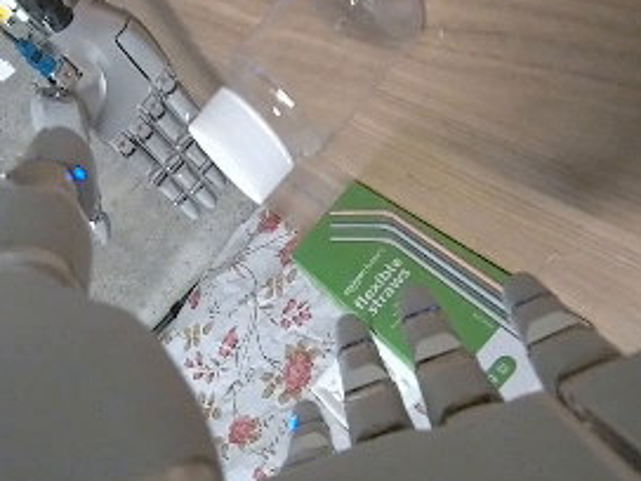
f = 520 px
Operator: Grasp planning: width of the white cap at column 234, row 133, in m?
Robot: ~0.021 m
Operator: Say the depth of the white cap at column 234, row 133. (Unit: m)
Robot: ~0.179 m
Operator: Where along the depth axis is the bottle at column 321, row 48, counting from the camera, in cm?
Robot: ~17.6 cm
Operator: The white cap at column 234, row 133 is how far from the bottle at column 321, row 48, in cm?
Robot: ~3.9 cm
